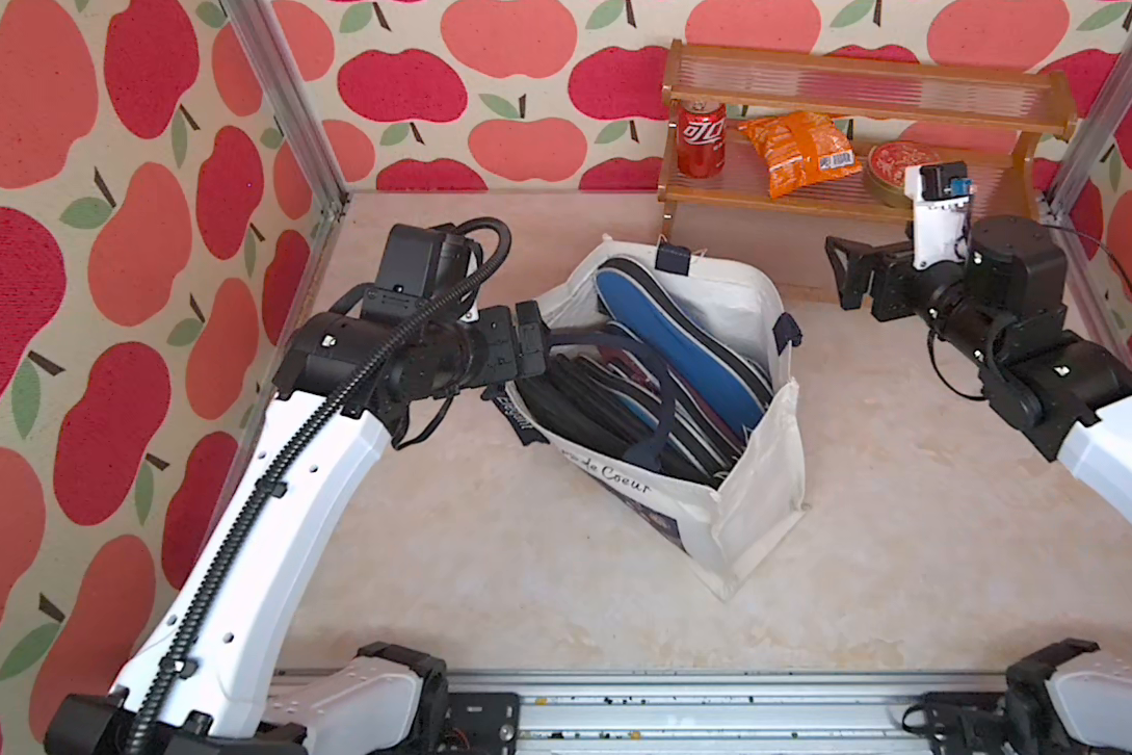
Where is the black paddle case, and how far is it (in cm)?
(596, 411), 78.9 cm
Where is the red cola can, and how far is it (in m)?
(701, 123), 0.960 m
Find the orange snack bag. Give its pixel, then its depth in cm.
(799, 151), 100.6 cm
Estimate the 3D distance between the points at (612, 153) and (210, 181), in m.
0.561
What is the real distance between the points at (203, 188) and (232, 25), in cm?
23.3
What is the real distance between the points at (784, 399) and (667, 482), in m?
0.143
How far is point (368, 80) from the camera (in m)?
1.107
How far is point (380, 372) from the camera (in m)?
0.475
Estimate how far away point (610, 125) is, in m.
1.176
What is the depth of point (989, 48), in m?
1.074
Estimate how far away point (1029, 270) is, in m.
0.542
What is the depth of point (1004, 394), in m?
0.560
